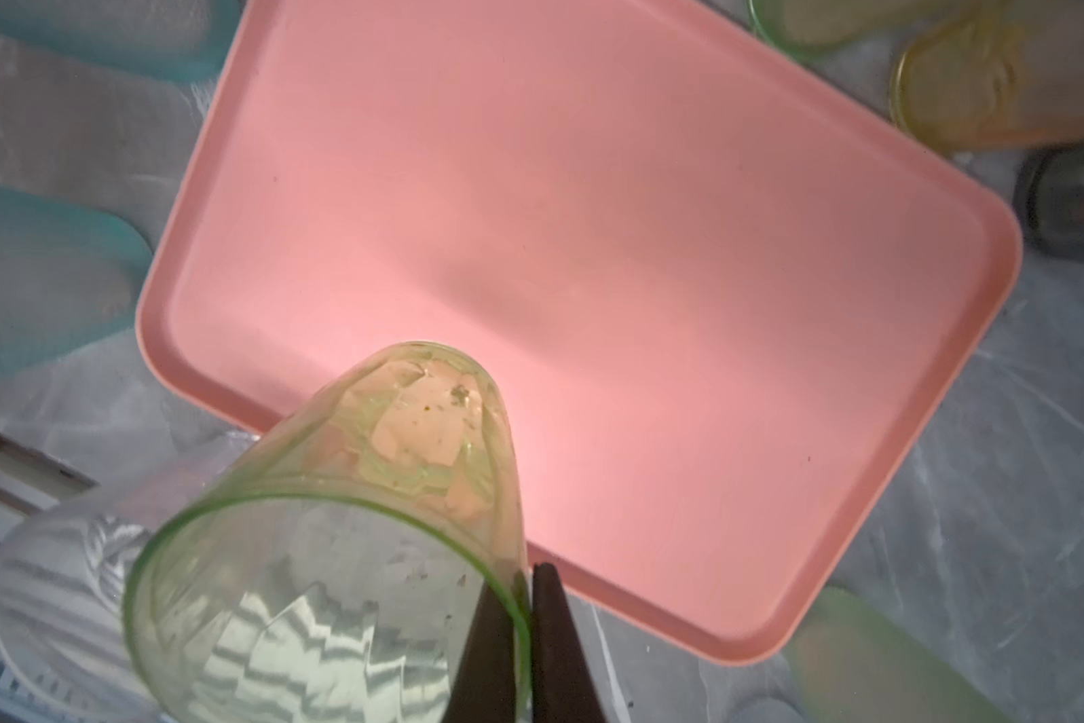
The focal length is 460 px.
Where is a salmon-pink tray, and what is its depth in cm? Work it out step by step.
Pixel: (513, 162)
Edge pixels: (221, 81), (920, 430)
Size in the image = sqrt((920 - 221)**2 + (430 - 81)**2) = 781 px
Actual size ~ 38.5 cm
Distance = focal length * actual size / size in the image = 460 * 38.5 / 781 = 22.7 cm
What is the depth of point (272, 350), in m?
0.24
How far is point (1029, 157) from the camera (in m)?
0.23
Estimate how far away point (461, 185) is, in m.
0.23
